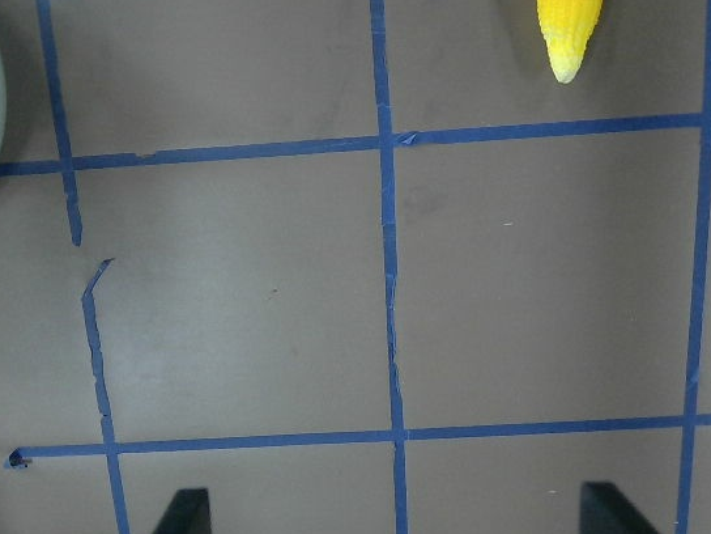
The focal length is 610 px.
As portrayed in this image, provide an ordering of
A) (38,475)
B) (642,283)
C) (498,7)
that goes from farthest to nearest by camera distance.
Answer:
(38,475) > (642,283) > (498,7)

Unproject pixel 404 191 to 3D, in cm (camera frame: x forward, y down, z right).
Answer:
(46.2, -5.7, 3.7)

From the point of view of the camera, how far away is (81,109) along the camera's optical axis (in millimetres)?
452

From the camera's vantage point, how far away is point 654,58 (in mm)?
440

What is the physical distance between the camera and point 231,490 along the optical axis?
51.6cm

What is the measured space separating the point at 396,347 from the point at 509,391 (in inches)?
3.91

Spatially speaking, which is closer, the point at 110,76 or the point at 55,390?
the point at 110,76

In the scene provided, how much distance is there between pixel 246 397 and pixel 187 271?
114mm

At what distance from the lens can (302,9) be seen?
43.6cm

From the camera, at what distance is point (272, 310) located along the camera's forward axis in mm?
483

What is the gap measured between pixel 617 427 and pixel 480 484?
12.2 cm

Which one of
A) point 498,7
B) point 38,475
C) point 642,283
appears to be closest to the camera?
point 498,7

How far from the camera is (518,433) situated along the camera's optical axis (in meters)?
0.502

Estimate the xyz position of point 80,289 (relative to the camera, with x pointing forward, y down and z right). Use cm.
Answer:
(48.1, 1.8, -22.0)

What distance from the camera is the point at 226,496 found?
51.7 cm

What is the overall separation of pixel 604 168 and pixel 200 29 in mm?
313

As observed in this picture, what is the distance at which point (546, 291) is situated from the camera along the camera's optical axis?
477 mm

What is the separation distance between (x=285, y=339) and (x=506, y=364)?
0.179 metres

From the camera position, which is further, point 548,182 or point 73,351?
point 73,351

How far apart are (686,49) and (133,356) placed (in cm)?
47.9

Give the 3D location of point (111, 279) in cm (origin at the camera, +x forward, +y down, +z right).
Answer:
(47.9, 1.0, -19.4)

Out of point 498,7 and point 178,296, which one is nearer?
point 498,7

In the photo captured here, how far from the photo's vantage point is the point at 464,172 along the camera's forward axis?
45.8 cm
